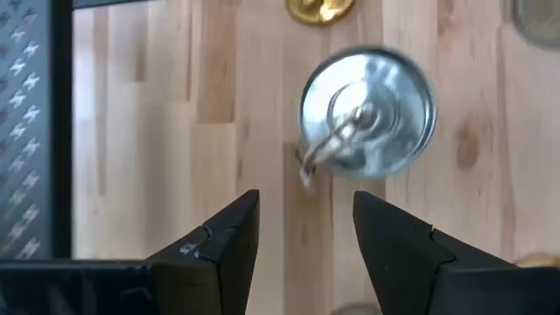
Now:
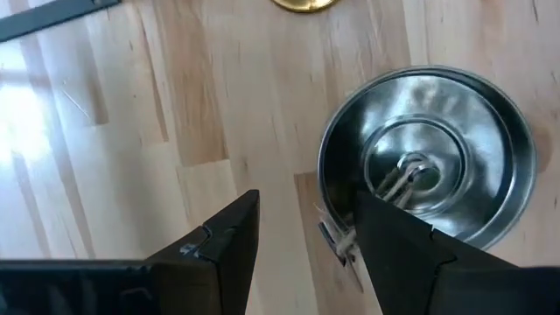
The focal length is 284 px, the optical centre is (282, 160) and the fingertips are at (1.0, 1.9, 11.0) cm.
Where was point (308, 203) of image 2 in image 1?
[291, 170]
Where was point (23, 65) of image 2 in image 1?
[91, 32]
